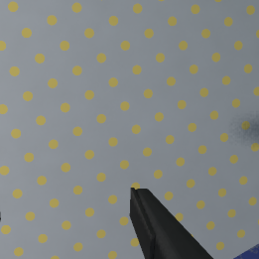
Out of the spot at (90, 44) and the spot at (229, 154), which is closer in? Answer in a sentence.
That would be the spot at (90, 44).
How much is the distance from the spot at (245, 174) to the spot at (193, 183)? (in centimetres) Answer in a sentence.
I'd say 4.9 cm.
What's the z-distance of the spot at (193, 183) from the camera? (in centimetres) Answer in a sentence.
The spot at (193, 183) sits about 26.5 cm away.
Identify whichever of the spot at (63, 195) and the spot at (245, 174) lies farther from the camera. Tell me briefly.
Probably the spot at (245, 174).
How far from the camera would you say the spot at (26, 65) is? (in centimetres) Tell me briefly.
Close to 19.5 cm.
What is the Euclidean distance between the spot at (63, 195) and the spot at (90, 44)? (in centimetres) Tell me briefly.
Roughly 12.5 cm in a straight line.
